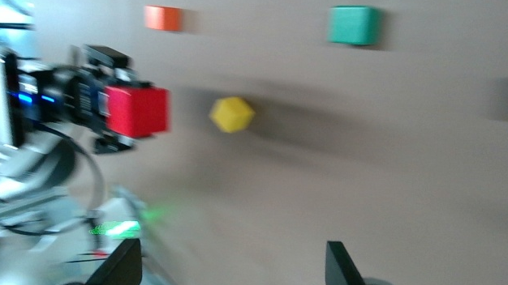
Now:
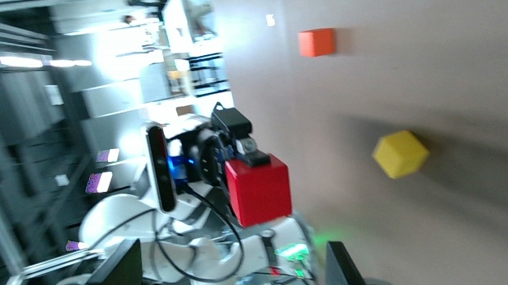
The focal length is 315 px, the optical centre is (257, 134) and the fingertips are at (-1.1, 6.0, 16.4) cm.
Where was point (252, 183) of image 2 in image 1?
[140, 100]
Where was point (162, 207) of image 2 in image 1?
[12, 142]
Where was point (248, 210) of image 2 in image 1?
[136, 123]
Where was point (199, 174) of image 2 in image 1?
[58, 112]
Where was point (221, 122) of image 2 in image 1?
[99, 53]
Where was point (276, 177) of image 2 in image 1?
[159, 98]
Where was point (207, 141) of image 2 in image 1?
[70, 78]
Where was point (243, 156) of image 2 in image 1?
[128, 82]
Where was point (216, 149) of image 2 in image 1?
[82, 84]
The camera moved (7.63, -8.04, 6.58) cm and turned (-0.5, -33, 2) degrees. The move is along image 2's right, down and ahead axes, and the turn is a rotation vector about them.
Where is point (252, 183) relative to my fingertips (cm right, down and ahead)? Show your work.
Same point in image 1: (140, 100)
Lens distortion: small
Without the rotation = (140, 100) rotated by (0.5, 33, -2) degrees = (326, 99)
Shift in y = 99 - 183 = -84 px
Pixels from centre = 99 - 134 = -35 px
Depth = (focal length * move down - pixels from centre * move ahead) / shift = (315 * (-8.04) - (-35) * 6.58) / (-84) = (-2532.6 - (-230.3)) / (-84) = -2302.3 / (-84) = 27.4 cm
Right of the camera = (x - centre x) * depth / focal length = (252 - 257) * 27.4 / 315 = -0.4 cm
Down from the camera = (y - centre y) * depth / focal length = (183 - 134) * 27.4 / 315 = 4.3 cm
From the fingertips = (right, down, depth) - fingertips = (-0.4, 4.3, 27.4) - (-1.1, 6.0, 16.4) = (0.7, -1.7, 11.0) cm
Between the fingers? no
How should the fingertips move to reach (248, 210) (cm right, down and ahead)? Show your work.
Same point in image 1: (136, 123)
Lens distortion: small
Without the rotation = (136, 123) rotated by (0.5, 33, -2) degrees = (323, 122)
Shift in y = 122 - 210 = -88 px
Pixels from centre = 122 - 134 = -12 px
Depth = (focal length * move down - pixels from centre * move ahead) / shift = (315 * (-8.04) - (-12) * 6.58) / (-88) = (-2532.6 - (-78.96)) / (-88) = -2453.64 / (-88) = 27.9 cm
Right of the camera = (x - centre x) * depth / focal length = (248 - 257) * 27.9 / 315 = -0.8 cm
Down from the camera = (y - centre y) * depth / focal length = (210 - 134) * 27.9 / 315 = 6.7 cm
From the fingertips = (right, down, depth) - fingertips = (-0.8, 6.7, 27.9) - (-1.1, 6.0, 16.4) = (0.3, 0.7, 11.5) cm
Between the fingers? no
